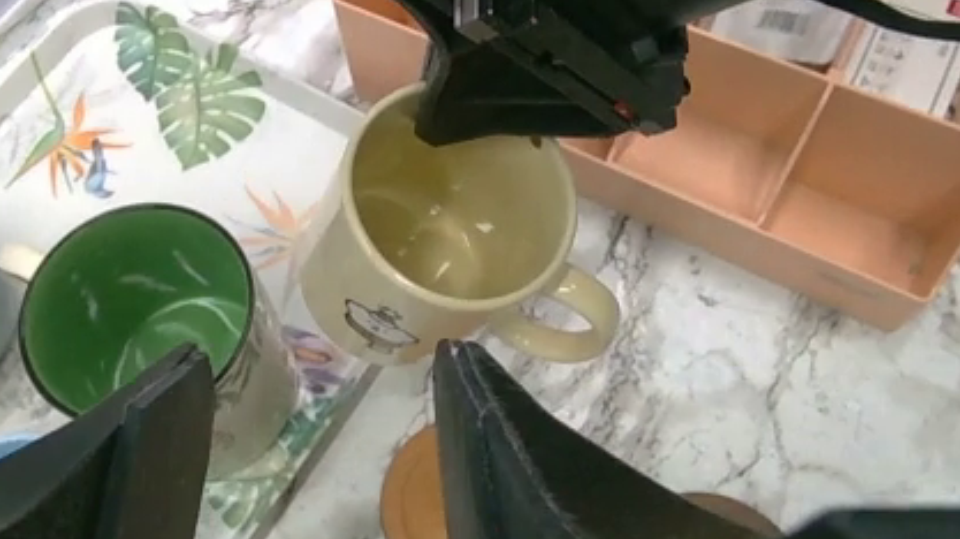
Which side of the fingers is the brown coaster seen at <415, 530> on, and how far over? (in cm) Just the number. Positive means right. +3.2
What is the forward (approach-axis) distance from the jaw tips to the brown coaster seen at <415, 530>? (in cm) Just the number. 9.3
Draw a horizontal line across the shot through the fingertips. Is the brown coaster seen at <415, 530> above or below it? below
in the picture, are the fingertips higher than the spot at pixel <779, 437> yes
